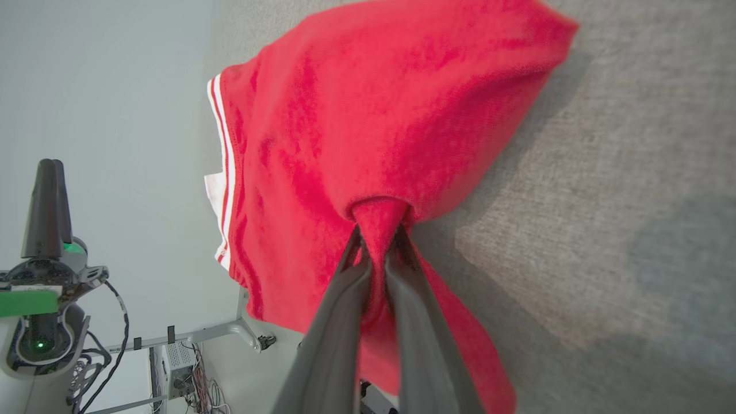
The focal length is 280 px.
Which one is closer to the lens, the spot at 294,206 or the spot at 525,295, in this image?
[a] the spot at 525,295
[b] the spot at 294,206
a
Find the depth of the spot at 498,108.
[a] 0.471m
[b] 0.261m
[c] 0.080m
[d] 0.144m
c
what's the real distance the spot at 498,108 to the spot at 662,165
[a] 0.092m
[b] 0.027m
[c] 0.040m
[d] 0.061m
c
Using depth, how far is the spot at 525,295 from the spot at 551,202?
[a] 0.031m
[b] 0.017m
a
How much distance lies between the spot at 529,300 and the spot at 620,219, point to point?
[a] 0.035m
[b] 0.018m
[c] 0.128m
[d] 0.067m
a
please estimate depth for the spot at 662,165
[a] 0.015m
[b] 0.031m
[c] 0.132m
[d] 0.064m
d
What's the depth to the spot at 620,219?
[a] 0.043m
[b] 0.070m
b
